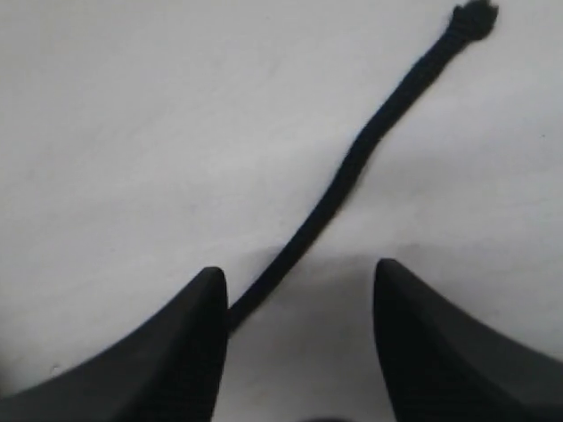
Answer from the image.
Point [233, 297] appears at a camera distance of 15.0 cm.
From the lens, point [112, 372] is about 6.9 cm away.
The segment joining point [112, 372] and point [233, 297] has a length of 8.2 cm.
